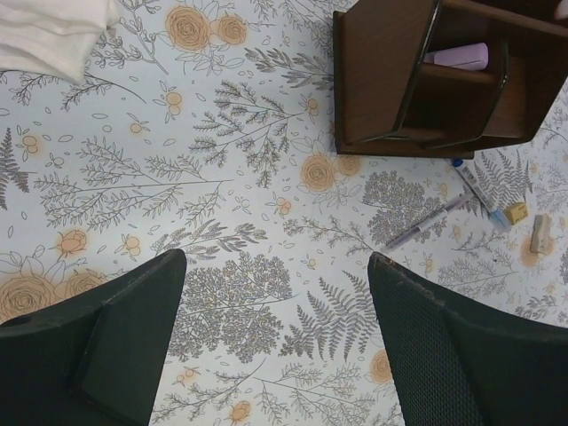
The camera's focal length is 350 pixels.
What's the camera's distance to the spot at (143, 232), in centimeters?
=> 30.0 centimeters
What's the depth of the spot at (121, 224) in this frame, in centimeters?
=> 29.3 centimeters
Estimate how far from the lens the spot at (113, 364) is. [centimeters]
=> 8.7 centimeters
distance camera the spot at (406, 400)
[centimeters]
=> 10.3 centimeters
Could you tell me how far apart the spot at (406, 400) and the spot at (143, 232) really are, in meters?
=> 0.254 meters
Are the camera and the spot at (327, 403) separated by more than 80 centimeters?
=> nope
